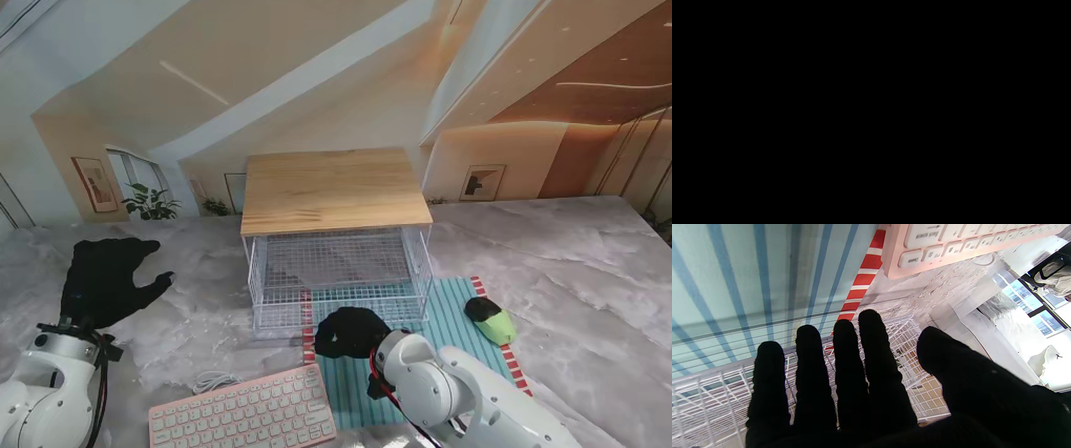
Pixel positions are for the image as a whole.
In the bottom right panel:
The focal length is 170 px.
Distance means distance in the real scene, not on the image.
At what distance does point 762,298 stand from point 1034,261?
63.9 cm

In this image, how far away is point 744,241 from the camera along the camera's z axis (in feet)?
0.283

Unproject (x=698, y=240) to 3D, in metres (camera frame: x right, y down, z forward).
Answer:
(-0.076, -0.045, 0.076)

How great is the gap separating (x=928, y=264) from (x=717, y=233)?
125 mm

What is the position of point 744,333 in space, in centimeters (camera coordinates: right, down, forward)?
(-10.0, -0.4, 14.0)

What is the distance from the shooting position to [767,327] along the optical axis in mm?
149

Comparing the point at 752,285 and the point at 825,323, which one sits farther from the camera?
the point at 825,323

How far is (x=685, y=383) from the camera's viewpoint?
0.150 meters

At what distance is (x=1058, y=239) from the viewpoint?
37.1cm

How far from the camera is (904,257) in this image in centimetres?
10.6

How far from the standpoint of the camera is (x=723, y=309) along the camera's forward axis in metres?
0.111

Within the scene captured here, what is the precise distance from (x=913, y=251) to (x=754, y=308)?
0.383ft

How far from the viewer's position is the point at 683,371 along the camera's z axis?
142 mm

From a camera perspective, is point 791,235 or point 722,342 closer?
point 791,235

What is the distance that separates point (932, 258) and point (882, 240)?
3.9cm

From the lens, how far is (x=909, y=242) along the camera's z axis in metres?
0.098

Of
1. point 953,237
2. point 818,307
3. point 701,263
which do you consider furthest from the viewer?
point 818,307

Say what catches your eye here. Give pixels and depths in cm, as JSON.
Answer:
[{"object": "keyboard", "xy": [968, 246], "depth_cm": 13.2}]
